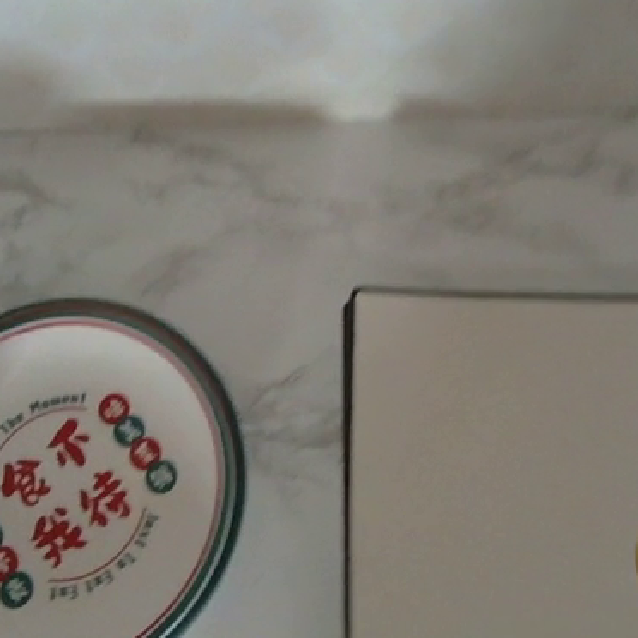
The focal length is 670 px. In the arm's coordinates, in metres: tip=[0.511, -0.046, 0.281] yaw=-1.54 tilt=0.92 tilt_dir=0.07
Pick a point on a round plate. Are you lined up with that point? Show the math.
Round plate: at (78, 429)
Spot straight below the gripper: (327, 579)
Offset right in the image ≈ -0.128 m
Offset up in the image ≈ 0.069 m
Image right, in the arm's axes = (cos(yaw), sin(yaw)) = (cos(-1.54), sin(-1.54)) = (0.031, -1.000)
Image up, in the arm's axes = (-sin(yaw), cos(yaw)) = (1.000, 0.031)
Move = offset right × image right + offset up × image up = -0.128 × (0.031, -1.000) + 0.069 × (1.000, 0.031) = (0.065, 0.130) m
Goal = tip + move = (0.511, -0.046) + (0.065, 0.130) = (0.576, 0.084) m
Length of the move = √(0.065² + 0.130²) = 0.145 m
Lined up (within 0.02 m)? 0.145 ≥ 0.02, so no
